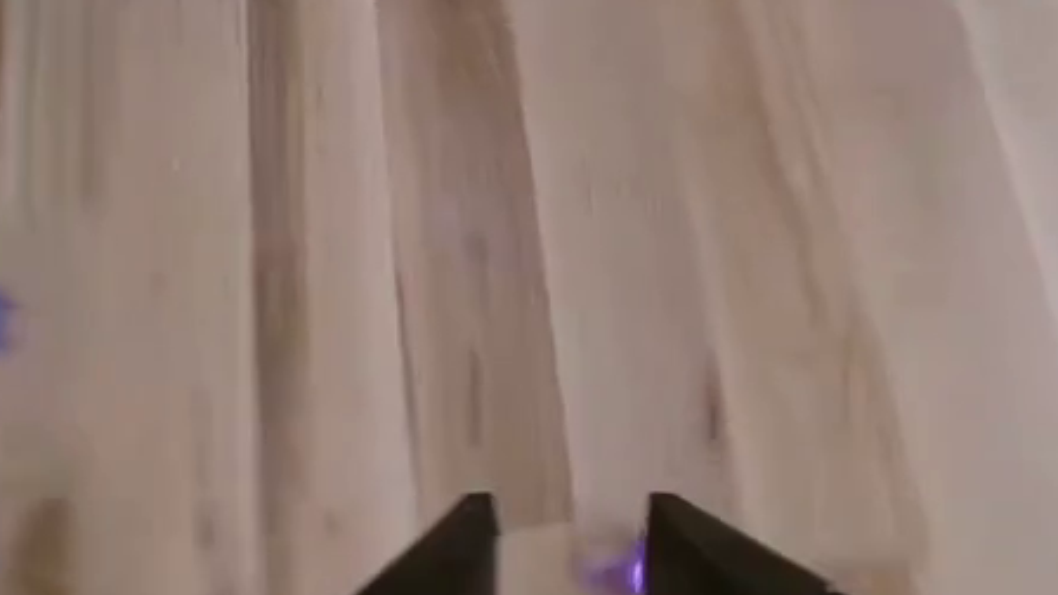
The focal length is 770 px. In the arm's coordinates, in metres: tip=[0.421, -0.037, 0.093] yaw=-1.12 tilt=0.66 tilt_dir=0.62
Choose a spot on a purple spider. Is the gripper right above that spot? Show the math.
Purple spider: at (617, 577)
Spot straight below the gripper: (596, 568)
Error right in the picture ≈ 0.005 m
Error up in the picture ≈ -0.003 m
Picture right, in the arm's axes = (cos(yaw), sin(yaw)) = (cos(-1.12), sin(-1.12)) = (0.436, -0.900)
Picture up, in the arm's axes = (-sin(yaw), cos(yaw)) = (0.900, 0.436)
Move = error right * picture right + error up * picture up = 0.005 * (0.436, -0.900) + (-0.003) * (0.900, 0.436) = (-0.001, -0.006) m
New position = tip + move = (0.421, -0.037) + (-0.001, -0.006) = (0.420, -0.043) m
Distance to move = sqrt((-0.001)^2 + (-0.006)^2) = 0.006 m
Lined up (within 0.02 m)? 0.006 < 0.02, so yes
